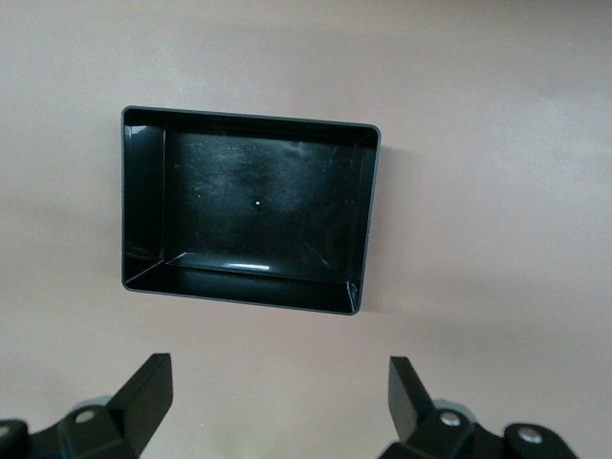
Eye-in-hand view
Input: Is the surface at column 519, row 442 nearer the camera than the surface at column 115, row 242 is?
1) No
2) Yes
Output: 2)
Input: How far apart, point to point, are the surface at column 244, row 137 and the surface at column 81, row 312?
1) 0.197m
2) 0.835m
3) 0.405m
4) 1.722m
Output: 3)
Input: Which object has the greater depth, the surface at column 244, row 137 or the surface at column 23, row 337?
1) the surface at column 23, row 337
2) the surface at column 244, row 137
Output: 1)
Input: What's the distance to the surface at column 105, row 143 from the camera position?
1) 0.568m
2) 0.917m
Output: 1)
